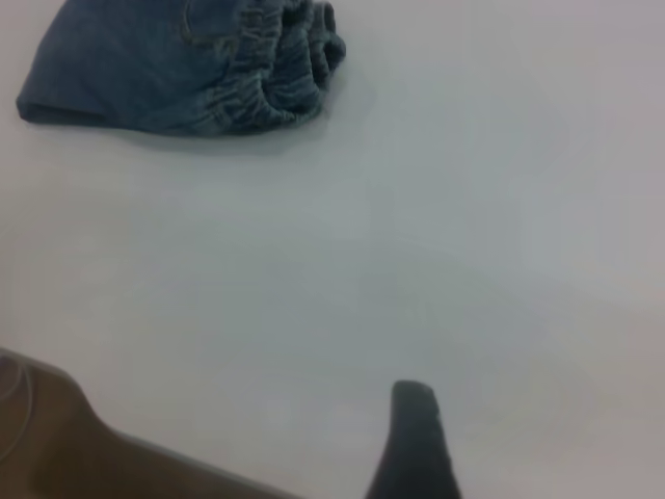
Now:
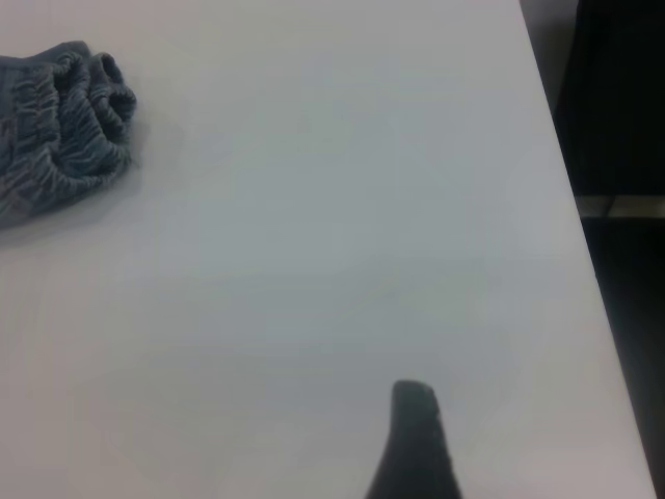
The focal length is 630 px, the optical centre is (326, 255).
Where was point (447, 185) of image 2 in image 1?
[626, 219]
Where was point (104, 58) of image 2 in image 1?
[326, 7]
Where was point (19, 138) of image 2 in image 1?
[236, 58]
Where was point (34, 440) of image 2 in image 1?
[175, 328]
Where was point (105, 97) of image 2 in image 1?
[322, 42]
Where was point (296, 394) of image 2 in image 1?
[417, 369]
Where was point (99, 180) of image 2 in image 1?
[293, 117]
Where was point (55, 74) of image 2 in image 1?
[285, 8]
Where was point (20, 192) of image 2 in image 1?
[225, 107]
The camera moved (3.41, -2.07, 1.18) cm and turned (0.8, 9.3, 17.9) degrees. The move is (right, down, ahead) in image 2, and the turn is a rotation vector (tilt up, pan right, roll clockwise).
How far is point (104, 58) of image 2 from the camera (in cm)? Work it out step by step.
Same point in image 1: (326, 7)
Lens distortion: small
Without the rotation = (326, 7) rotated by (-0.8, -9.3, -17.9) degrees = (148, 40)
Shift in x = 148 - 104 = 44 px
Pixels from centre = 148 - 326 = -178 px
Depth = (focal length * move right - pixels from centre * move ahead) / shift = (630 * 3.41 - (-178) * 1.18) / 44 = (2148.3 - (-210.04)) / 44 = 2358.34 / 44 = 53.6 cm
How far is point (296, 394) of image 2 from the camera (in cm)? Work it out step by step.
Same point in image 1: (417, 369)
Lens distortion: small
Without the rotation = (417, 369) rotated by (-0.8, -9.3, -17.9) degrees = (347, 359)
Shift in x = 347 - 296 = 51 px
Pixels from centre = 347 - 326 = 21 px
Depth = (focal length * move right - pixels from centre * move ahead) / shift = (630 * 3.41 - 21 * 1.18) / 51 = (2148.3 - 24.78) / 51 = 2123.52 / 51 = 41.6 cm
